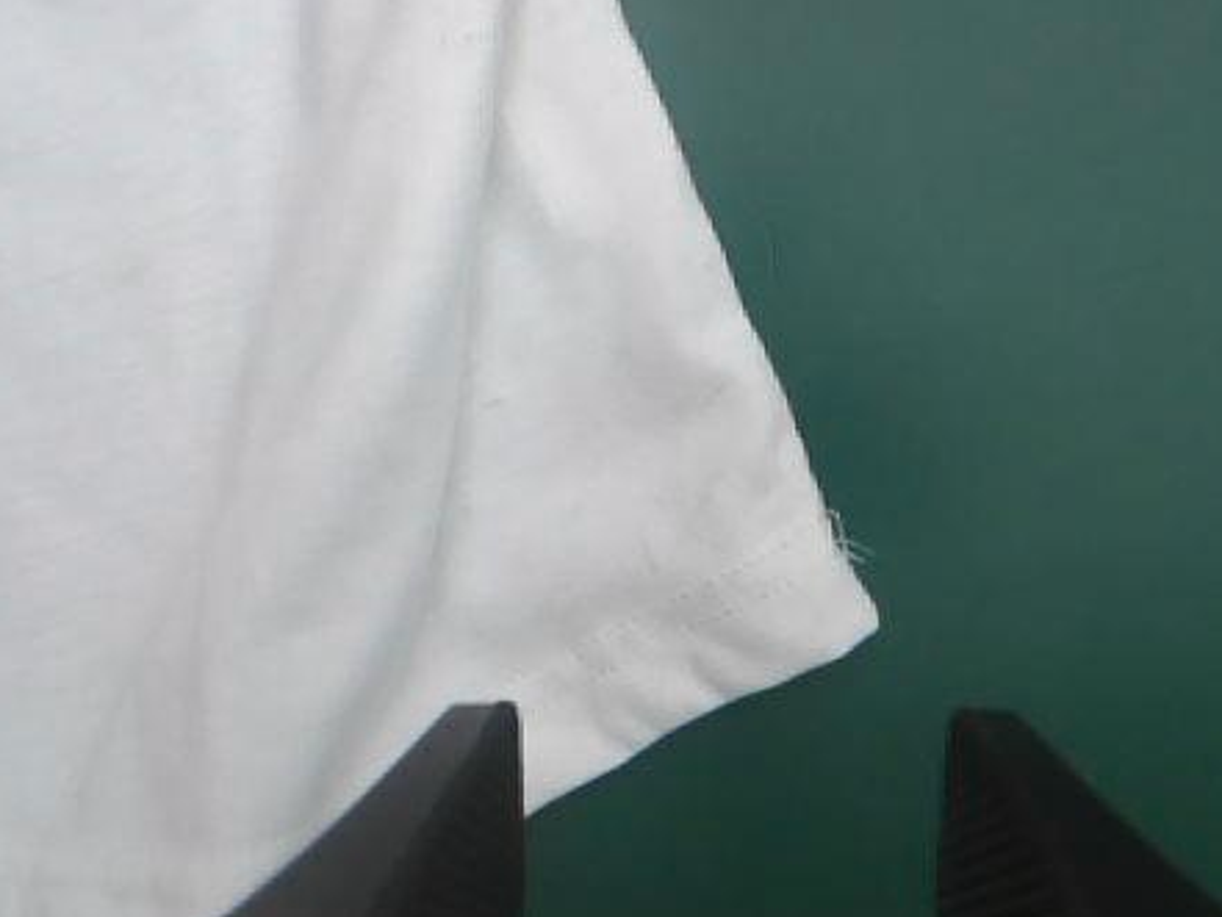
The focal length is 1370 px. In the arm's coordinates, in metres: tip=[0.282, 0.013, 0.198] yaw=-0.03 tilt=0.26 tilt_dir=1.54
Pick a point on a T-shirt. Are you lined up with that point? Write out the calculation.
T-shirt: pixel (198, 344)
Spot straight below the gripper: (724, 574)
Gap right in the picture ≈ -0.085 m
Gap up in the picture ≈ 0.036 m
Picture right, in the arm's axes = (cos(yaw), sin(yaw)) = (cos(-0.03), sin(-0.03)) = (1.000, -0.030)
Picture up, in the arm's axes = (-sin(yaw), cos(yaw)) = (0.030, 1.000)
Move = gap right · picture right + gap up · picture up = -0.085 · (1.000, -0.030) + 0.036 · (0.030, 1.000) = (-0.084, 0.039) m
Target = tip + move = (0.282, 0.013) + (-0.084, 0.039) = (0.198, 0.052) m
Length of the move = √((-0.084)² + 0.039²) = 0.093 m
Lined up (within 0.02 m)? 0.093 ≥ 0.02, so no
